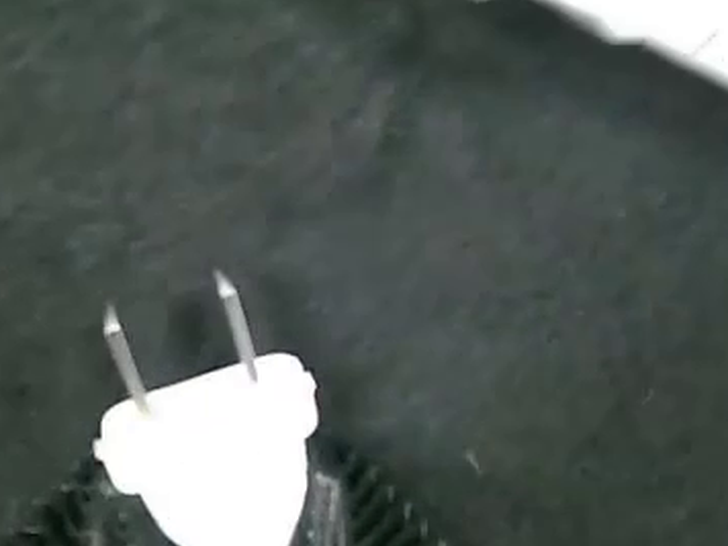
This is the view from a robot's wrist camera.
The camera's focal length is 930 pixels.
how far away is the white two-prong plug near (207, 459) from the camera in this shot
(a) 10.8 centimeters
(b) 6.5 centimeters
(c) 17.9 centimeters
a
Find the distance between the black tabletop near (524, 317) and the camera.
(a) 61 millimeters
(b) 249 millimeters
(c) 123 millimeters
c
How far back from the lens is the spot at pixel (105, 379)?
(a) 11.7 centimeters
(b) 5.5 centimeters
a
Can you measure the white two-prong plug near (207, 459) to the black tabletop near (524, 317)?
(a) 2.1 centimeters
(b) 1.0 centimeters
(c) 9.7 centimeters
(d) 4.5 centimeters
d
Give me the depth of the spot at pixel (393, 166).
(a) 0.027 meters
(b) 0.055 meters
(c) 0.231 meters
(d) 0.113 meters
d
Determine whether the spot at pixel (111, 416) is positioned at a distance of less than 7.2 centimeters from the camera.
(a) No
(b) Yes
a
